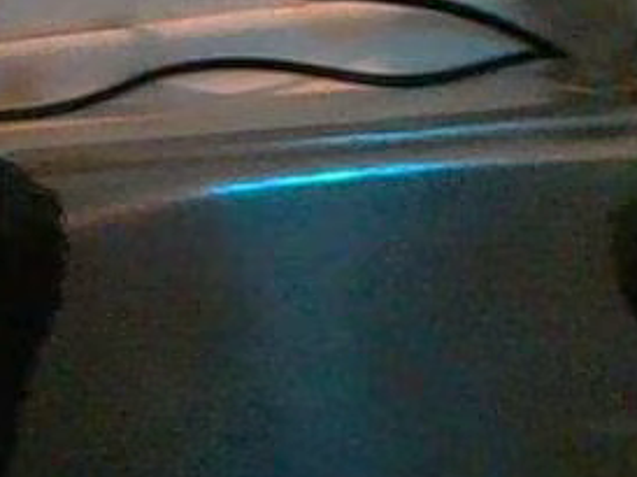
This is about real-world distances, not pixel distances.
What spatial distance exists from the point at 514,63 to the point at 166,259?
16.9 cm

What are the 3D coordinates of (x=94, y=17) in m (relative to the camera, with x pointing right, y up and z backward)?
(-0.108, 0.106, -0.432)

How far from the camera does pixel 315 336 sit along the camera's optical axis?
36.7cm

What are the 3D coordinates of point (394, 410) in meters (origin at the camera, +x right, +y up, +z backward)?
(0.029, -0.068, -0.376)

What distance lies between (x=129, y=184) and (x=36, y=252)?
27.5 centimetres

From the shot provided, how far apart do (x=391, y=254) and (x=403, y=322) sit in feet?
0.091

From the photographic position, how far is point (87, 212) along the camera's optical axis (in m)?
0.346

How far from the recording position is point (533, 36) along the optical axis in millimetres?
385

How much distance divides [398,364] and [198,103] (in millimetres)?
149

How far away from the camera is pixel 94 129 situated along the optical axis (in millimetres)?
412

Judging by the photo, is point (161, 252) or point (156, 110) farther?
point (156, 110)

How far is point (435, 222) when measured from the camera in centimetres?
34.6

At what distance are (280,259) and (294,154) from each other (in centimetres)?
4.1

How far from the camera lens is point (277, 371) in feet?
1.219

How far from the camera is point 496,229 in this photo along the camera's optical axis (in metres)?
0.344

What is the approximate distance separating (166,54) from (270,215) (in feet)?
0.391

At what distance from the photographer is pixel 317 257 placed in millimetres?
356

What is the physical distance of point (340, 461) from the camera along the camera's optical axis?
0.386 metres

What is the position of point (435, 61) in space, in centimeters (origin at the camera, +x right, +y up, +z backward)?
(5.0, 7.7, -39.9)
